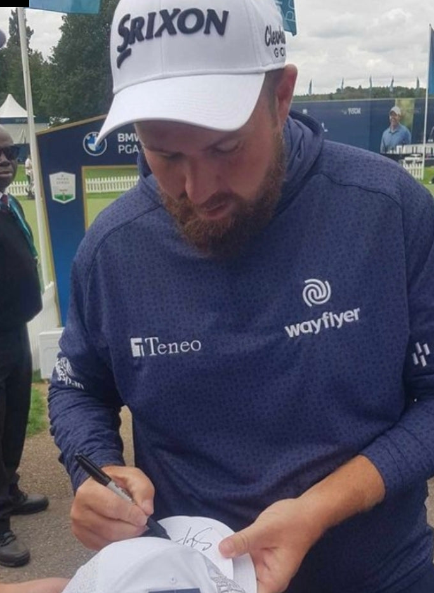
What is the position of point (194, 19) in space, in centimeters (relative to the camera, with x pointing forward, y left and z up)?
(133, 4, 51)

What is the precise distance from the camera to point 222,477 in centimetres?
147

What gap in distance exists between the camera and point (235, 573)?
1.26 metres

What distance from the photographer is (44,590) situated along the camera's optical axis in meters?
1.33

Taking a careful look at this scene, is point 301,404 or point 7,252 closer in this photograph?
point 301,404

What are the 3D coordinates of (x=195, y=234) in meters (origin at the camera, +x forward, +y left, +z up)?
(1.44, 0.04, 0.13)

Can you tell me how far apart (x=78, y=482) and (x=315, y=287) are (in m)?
0.66

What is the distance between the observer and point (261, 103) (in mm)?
1398

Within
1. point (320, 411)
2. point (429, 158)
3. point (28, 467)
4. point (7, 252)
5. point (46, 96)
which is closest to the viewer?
point (320, 411)

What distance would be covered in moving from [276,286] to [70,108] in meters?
56.5

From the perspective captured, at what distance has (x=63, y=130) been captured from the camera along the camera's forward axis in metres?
6.72

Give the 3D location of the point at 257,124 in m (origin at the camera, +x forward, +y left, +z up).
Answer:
(1.39, -0.08, 0.34)

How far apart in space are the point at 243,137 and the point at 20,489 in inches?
151

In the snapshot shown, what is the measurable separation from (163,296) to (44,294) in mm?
6379

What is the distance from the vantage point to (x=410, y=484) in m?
1.40

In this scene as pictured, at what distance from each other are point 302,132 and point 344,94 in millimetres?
32889

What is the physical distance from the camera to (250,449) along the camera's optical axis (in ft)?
4.72

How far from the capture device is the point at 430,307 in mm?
1445

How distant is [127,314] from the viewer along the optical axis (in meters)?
1.50

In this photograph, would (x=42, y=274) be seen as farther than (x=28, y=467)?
Yes

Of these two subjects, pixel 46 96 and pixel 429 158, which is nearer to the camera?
pixel 429 158

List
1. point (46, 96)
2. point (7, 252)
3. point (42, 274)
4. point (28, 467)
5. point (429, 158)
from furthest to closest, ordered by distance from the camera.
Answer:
point (46, 96), point (429, 158), point (42, 274), point (28, 467), point (7, 252)

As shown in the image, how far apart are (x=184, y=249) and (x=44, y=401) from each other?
17.9ft
